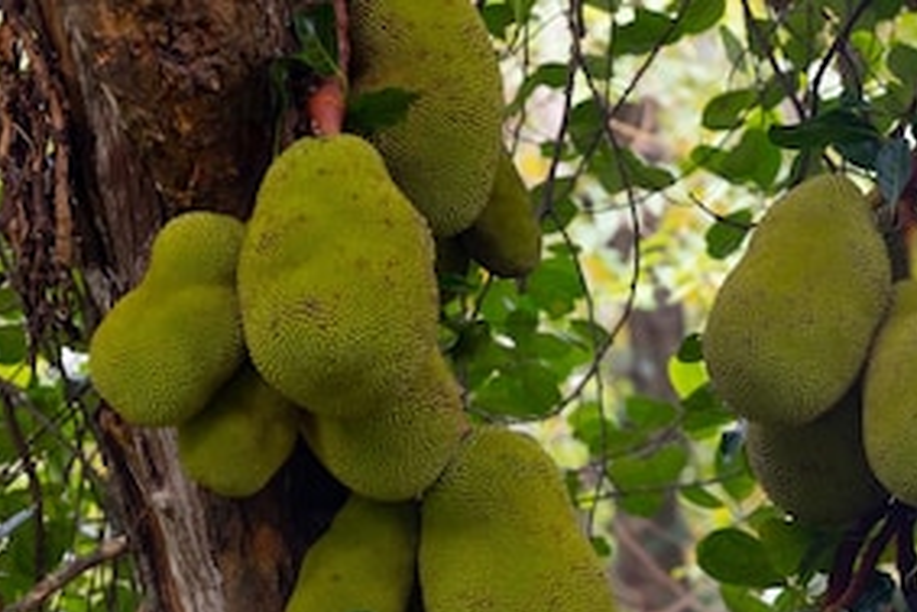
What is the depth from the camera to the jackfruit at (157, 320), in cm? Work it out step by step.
Edges: (244, 226), (120, 420)
Physical size parallel to the image plane ≈ 24.2 cm
Apparent size = √((244 - 120)² + (420 - 226)²) = 230 px
Focal length ≈ 4650 px
Depth = focal length · physical size / apparent size = 4650 · 24.2 / 230 = 489.3 cm
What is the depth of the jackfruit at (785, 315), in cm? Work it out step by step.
Edges: (858, 187), (742, 419)
Physical size parallel to the image plane ≈ 32.7 cm
Apparent size = √((858 - 742)² + (419 - 187)²) = 259 px
Depth = focal length · physical size / apparent size = 4650 · 32.7 / 259 = 587.1 cm
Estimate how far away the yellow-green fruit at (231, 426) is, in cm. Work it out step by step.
Edges: (283, 398), (197, 484)
Physical size parallel to the image plane ≈ 13.0 cm
Apparent size = √((283 - 197)² + (484 - 398)²) = 122 px
Depth = focal length · physical size / apparent size = 4650 · 13.0 / 122 = 495.5 cm
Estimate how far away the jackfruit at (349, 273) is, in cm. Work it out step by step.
Edges: (340, 133), (340, 415)
Physical size parallel to the image plane ≈ 29.3 cm
Apparent size = 415 - 133 = 282 px
Depth = focal length · physical size / apparent size = 4650 · 29.3 / 282 = 483.1 cm
